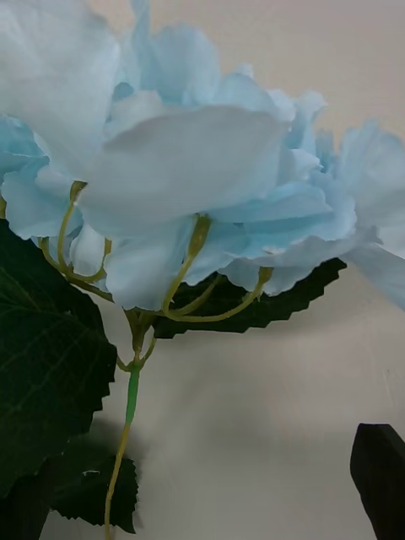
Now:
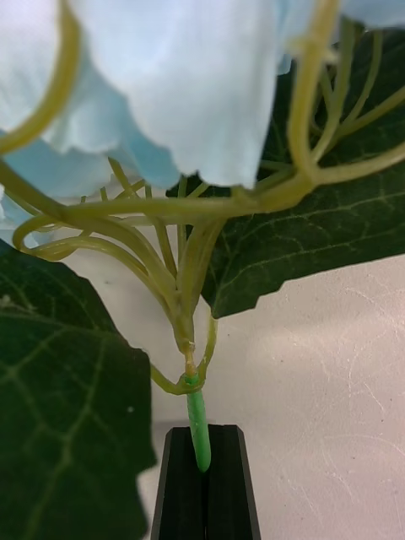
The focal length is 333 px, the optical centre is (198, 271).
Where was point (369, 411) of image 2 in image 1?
[321, 382]
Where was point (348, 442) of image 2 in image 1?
[309, 404]
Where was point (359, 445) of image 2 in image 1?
[316, 405]
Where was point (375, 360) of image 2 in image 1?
[322, 349]
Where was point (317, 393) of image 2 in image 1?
[286, 372]
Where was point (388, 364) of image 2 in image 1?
[331, 351]
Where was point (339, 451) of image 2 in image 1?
[304, 410]
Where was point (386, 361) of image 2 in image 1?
[330, 349]
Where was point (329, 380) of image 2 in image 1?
[293, 363]
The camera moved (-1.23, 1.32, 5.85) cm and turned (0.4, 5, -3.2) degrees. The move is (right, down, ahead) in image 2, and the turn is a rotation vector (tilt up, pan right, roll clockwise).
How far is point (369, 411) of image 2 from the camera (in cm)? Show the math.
In image 1: (321, 382)
Lens distortion: small
With the camera's turn undone = (321, 382) rotated by (-0.4, -5, 3.2) degrees = (283, 387)
Shift in x = 283 − 369 = -86 px
Pixels from centre = 283 − 198 = 85 px
Depth = (focal length × move right − pixels from centre × move ahead) ÷ shift = (333 × (-1.23) − 85 × 5.85) ÷ (-86) = (-409.59 − 497.25) ÷ (-86) = -906.84 ÷ (-86) = 10.5 cm
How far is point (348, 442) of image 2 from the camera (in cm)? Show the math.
In image 1: (309, 404)
Lens distortion: small
With the camera's turn undone = (309, 404) rotated by (-0.4, -5, 3.2) degrees = (270, 409)
Shift in x = 270 − 348 = -78 px
Pixels from centre = 270 − 198 = 72 px
Depth = (focal length × move right − pixels from centre × move ahead) ÷ shift = (333 × (-1.23) − 72 × 5.85) ÷ (-78) = (-409.59 − 421.2) ÷ (-78) = -830.79 ÷ (-78) = 10.7 cm
